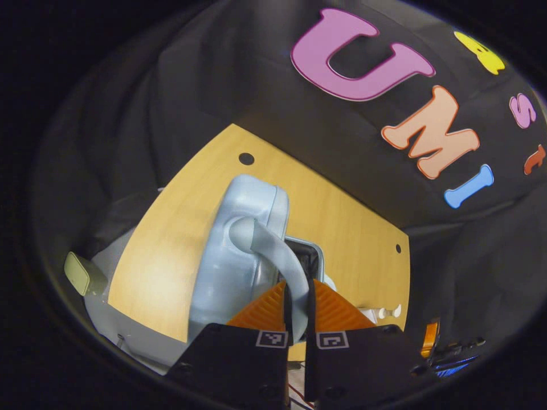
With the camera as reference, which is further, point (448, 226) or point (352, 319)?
point (448, 226)

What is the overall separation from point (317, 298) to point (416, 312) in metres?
1.194

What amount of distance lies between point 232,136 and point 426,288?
4.496 ft

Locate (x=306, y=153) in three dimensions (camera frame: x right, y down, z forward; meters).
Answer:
(0.114, -0.210, 0.619)

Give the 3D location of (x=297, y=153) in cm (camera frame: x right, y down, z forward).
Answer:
(8.4, -21.4, 63.6)

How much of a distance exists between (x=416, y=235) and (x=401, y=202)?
29.0 cm

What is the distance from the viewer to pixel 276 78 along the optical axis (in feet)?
1.272

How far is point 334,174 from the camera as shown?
2.166 feet

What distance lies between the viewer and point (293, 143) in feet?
1.973

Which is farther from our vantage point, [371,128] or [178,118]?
[178,118]

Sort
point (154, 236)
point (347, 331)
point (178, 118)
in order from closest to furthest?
point (347, 331) → point (154, 236) → point (178, 118)

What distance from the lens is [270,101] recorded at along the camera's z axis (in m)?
0.469

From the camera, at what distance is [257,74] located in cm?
38.7

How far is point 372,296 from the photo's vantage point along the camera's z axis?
53.3 centimetres

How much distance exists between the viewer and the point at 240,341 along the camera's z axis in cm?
5.8

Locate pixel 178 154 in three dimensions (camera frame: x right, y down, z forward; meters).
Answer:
(-0.487, -0.287, 0.800)

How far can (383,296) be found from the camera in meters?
0.557

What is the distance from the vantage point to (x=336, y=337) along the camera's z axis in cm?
5.8

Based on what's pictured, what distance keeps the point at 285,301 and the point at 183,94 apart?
0.743 metres

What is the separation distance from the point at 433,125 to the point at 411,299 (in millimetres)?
1082

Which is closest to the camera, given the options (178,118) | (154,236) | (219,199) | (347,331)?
(347,331)

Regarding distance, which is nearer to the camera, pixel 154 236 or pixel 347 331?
pixel 347 331

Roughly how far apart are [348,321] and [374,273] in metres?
0.677
